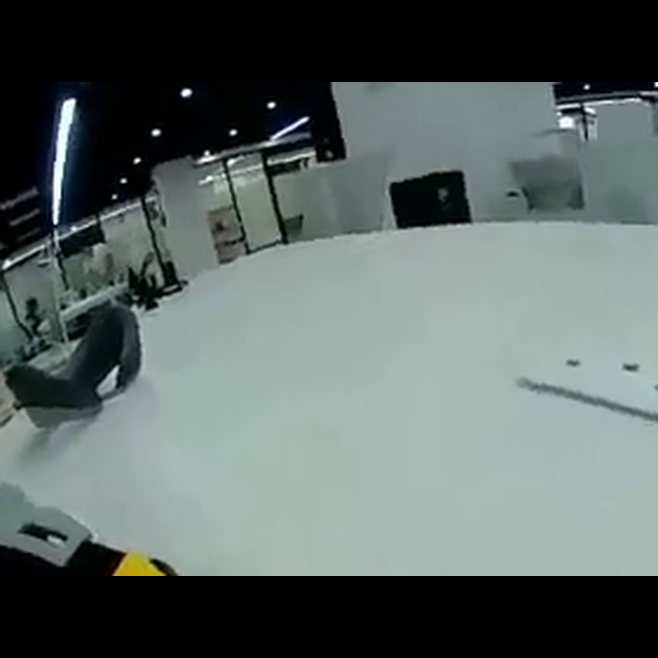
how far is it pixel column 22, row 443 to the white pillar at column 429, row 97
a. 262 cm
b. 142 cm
a.
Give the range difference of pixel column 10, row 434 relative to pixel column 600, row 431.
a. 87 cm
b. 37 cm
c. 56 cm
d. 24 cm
b.
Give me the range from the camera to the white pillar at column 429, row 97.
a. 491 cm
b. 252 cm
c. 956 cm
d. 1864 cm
b.
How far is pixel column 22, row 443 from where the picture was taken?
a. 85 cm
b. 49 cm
b.
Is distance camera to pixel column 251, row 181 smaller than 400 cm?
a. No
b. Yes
a.
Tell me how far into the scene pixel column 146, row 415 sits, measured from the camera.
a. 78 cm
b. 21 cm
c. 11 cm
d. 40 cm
d.
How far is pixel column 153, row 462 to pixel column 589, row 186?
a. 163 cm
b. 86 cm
b.
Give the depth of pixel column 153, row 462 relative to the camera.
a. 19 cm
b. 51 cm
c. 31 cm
c.
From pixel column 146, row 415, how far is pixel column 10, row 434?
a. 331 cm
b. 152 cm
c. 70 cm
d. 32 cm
d.
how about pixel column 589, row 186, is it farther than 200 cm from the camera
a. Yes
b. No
b.
